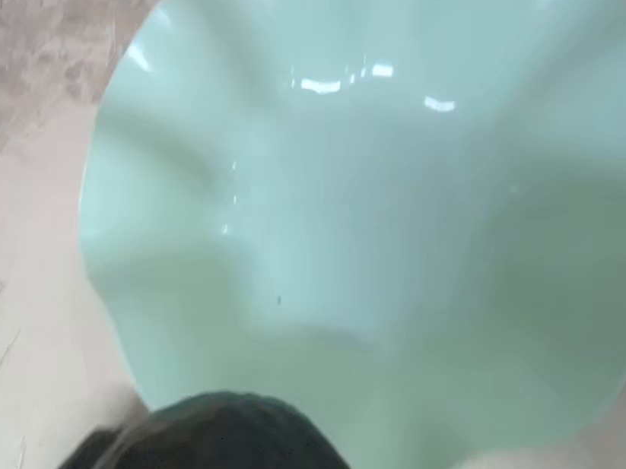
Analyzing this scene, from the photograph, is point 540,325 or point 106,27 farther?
point 106,27

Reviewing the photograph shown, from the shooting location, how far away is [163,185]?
240mm

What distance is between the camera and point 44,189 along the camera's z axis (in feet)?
0.978

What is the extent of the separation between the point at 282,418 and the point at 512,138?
0.191 metres

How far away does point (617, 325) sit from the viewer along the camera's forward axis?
175 millimetres

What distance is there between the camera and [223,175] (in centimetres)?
26.5

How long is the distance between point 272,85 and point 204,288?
4.14 inches

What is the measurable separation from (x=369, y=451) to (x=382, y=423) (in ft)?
0.039

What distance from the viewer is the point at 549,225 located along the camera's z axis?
0.217m

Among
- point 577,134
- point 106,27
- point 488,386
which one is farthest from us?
point 106,27

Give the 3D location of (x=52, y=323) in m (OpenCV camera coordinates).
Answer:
(-0.150, 0.048, 0.275)

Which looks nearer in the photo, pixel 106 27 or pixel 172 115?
pixel 172 115

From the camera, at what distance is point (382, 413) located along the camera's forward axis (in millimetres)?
197

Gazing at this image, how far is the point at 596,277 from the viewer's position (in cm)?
18.9

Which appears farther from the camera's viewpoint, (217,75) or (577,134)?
(217,75)

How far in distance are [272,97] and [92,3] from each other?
15.8 centimetres

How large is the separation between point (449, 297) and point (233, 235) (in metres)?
0.107

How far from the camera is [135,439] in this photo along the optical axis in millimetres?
79

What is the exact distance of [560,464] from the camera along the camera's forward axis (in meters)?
0.221

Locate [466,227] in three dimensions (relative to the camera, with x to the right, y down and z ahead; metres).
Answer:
(0.068, -0.003, 0.246)

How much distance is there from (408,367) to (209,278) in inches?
3.85

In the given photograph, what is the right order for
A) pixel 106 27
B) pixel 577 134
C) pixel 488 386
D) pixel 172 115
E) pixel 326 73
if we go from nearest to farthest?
pixel 488 386 → pixel 577 134 → pixel 172 115 → pixel 326 73 → pixel 106 27

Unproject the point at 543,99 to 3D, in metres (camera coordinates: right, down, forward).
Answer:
(0.091, -0.051, 0.223)
